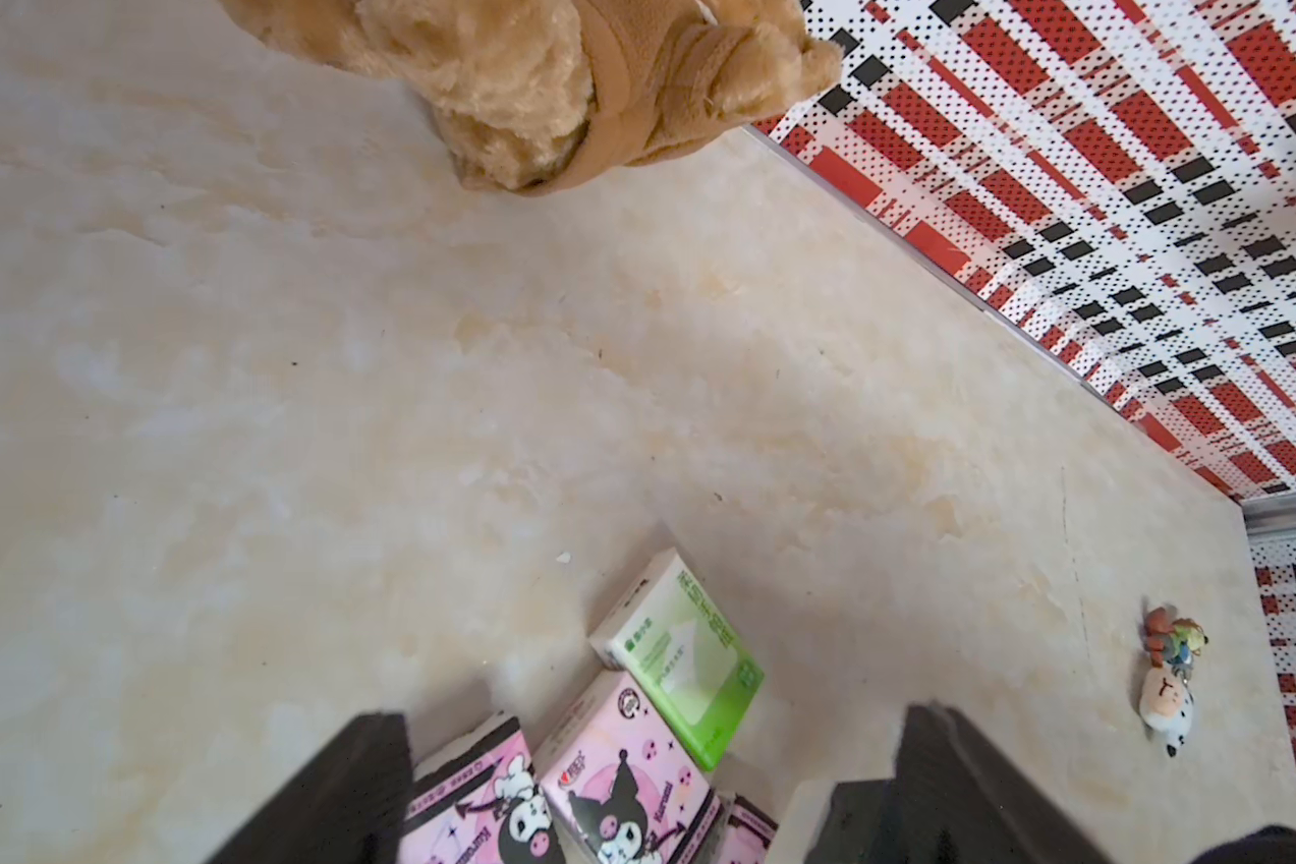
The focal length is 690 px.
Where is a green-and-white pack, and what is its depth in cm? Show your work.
Pixel: (666, 637)
Edges: (628, 592), (742, 717)
Apparent size = sqrt((742 - 628)^2 + (717 - 592)^2) = 169 px
True size ≈ 7.7 cm
Depth = focal length * true size / apparent size = 690 * 7.7 / 169 = 31.4 cm
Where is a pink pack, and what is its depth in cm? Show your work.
Pixel: (632, 799)
Edges: (580, 840), (686, 753)
Apparent size = sqrt((686 - 580)^2 + (840 - 753)^2) = 137 px
True size ≈ 5.3 cm
Depth = focal length * true size / apparent size = 690 * 5.3 / 137 = 26.7 cm
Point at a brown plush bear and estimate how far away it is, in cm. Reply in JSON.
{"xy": [577, 61], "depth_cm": 27.6}
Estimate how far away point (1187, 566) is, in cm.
68.1
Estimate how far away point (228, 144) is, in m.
0.301
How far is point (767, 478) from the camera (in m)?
0.409
